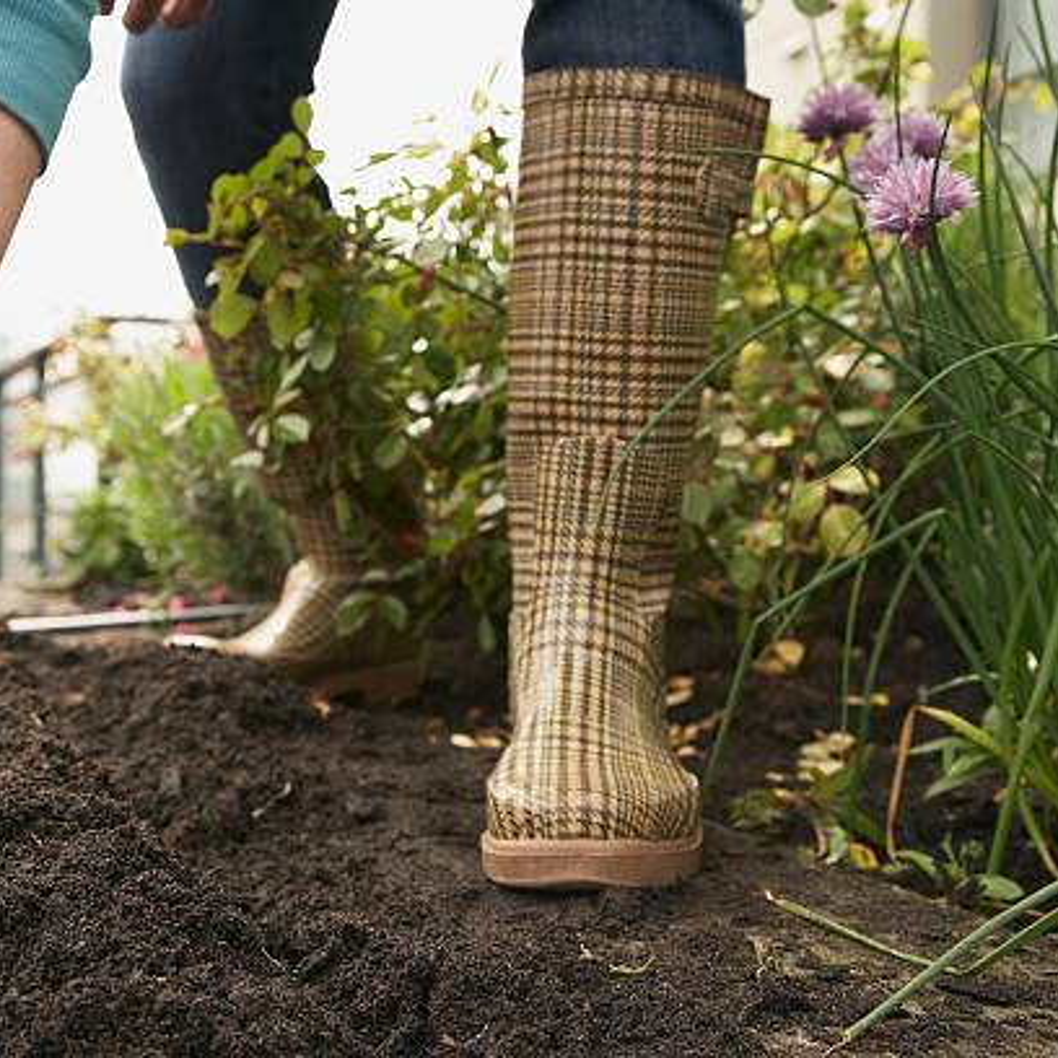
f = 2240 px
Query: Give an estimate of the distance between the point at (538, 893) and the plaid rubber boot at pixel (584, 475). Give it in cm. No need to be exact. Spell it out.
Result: twenty centimetres
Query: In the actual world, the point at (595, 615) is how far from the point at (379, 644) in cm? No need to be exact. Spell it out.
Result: thirty-eight centimetres
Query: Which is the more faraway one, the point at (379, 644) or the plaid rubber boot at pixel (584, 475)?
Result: the point at (379, 644)
